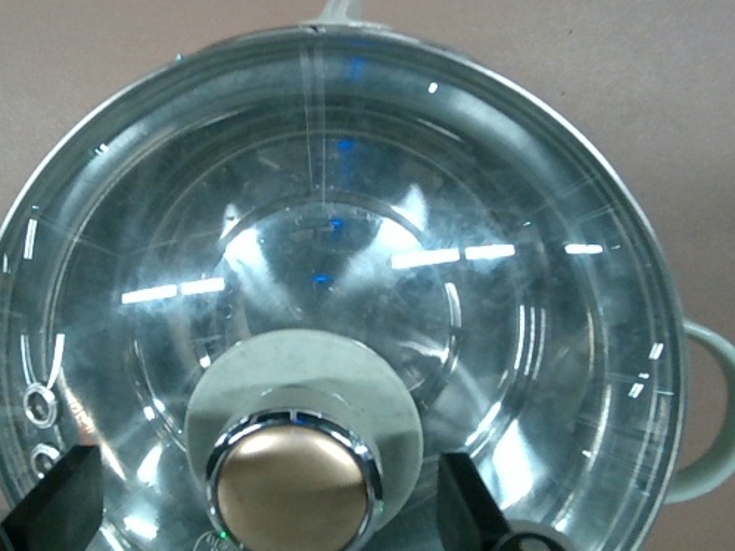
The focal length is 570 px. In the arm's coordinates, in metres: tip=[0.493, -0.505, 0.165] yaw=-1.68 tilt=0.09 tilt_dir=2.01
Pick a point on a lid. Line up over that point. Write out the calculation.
Lid: pixel (352, 184)
Where the gripper would land: (270, 481)
Error right in the picture ≈ 0.023 m
Error up in the picture ≈ 0.084 m
Picture right, in the arm's axes = (cos(yaw), sin(yaw)) = (cos(-1.68), sin(-1.68)) = (-0.109, -0.994)
Picture up, in the arm's axes = (-sin(yaw), cos(yaw)) = (0.994, -0.109)
Move = error right × picture right + error up × picture up = 0.023 × (-0.109, -0.994) + 0.084 × (0.994, -0.109) = (0.081, -0.032) m
Target = tip + move = (0.493, -0.505) + (0.081, -0.032) = (0.574, -0.537) m
Length of the move = √(0.081² + (-0.032)²) = 0.087 m
Lined up before moving (within 0.02 m)? 0.087 ≥ 0.02, so no
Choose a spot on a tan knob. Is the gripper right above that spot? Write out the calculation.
Tan knob: pixel (293, 498)
Where the gripper would land: (270, 481)
Error right in the picture ≈ 0.009 m
Error up in the picture ≈ 0.010 m, ignoring height (the point only appears below the landing spot because of the viewpoint)
Picture right, in the arm's axes = (cos(yaw), sin(yaw)) = (cos(-1.68), sin(-1.68)) = (-0.109, -0.994)
Picture up, in the arm's axes = (-sin(yaw), cos(yaw)) = (0.994, -0.109)
Move = error right × picture right + error up × picture up = 0.009 × (-0.109, -0.994) + 0.010 × (0.994, -0.109) = (0.009, -0.010) m
Target = tip + move = (0.493, -0.505) + (0.009, -0.010) = (0.502, -0.515) m
Length of the move = √(0.009² + (-0.010)²) = 0.013 m
Lined up (within 0.02 m)? 0.013 < 0.02, so yes
